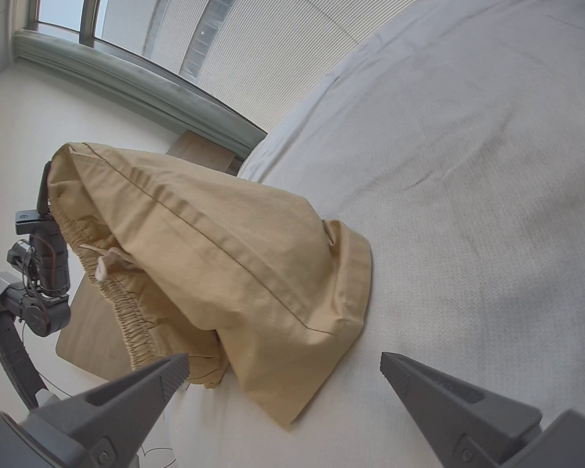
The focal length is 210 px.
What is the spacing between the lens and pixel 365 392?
0.356ft

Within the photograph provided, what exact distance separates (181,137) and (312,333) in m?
1.50

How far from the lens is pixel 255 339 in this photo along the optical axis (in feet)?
0.37

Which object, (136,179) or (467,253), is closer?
(467,253)

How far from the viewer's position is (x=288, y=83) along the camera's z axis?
1.06 metres

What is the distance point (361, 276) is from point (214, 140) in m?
1.44

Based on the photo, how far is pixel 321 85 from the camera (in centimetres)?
73.7

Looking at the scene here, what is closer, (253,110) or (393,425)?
(393,425)

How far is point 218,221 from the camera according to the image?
13.4cm

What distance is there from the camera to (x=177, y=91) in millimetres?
1004

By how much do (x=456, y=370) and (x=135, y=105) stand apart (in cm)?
181.7

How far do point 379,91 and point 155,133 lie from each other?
1.47 m

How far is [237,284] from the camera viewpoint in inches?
4.62

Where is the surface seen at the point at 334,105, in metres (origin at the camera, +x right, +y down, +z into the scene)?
(0.101, -0.303, 0.445)

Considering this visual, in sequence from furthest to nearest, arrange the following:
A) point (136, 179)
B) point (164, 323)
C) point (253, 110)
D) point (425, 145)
point (253, 110), point (164, 323), point (425, 145), point (136, 179)

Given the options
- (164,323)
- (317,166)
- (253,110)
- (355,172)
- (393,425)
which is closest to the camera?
(393,425)

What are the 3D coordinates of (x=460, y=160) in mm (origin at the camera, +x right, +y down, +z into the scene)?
(131, -60, 132)

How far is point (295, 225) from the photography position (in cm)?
16.2

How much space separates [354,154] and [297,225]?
0.17m

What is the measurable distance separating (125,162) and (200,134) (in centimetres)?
135.5

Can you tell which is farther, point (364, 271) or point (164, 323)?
point (164, 323)

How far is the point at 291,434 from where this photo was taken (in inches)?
4.99

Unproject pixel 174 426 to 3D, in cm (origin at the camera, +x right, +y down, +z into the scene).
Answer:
(-26.7, 43.3, 30.6)
